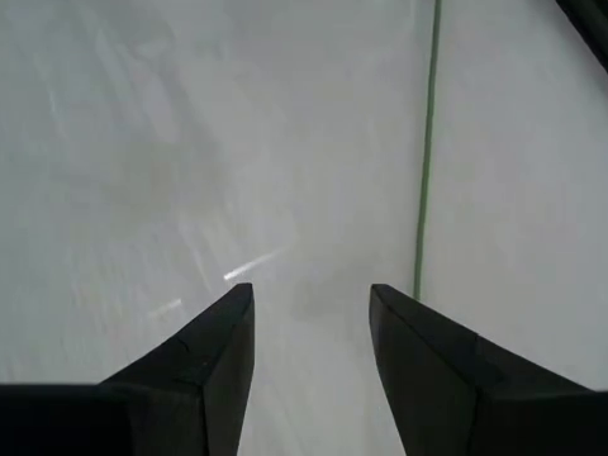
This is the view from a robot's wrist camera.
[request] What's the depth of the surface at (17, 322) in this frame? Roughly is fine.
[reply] 34 cm
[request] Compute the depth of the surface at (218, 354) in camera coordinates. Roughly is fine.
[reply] 7 cm
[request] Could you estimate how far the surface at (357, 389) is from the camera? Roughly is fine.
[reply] 29 cm
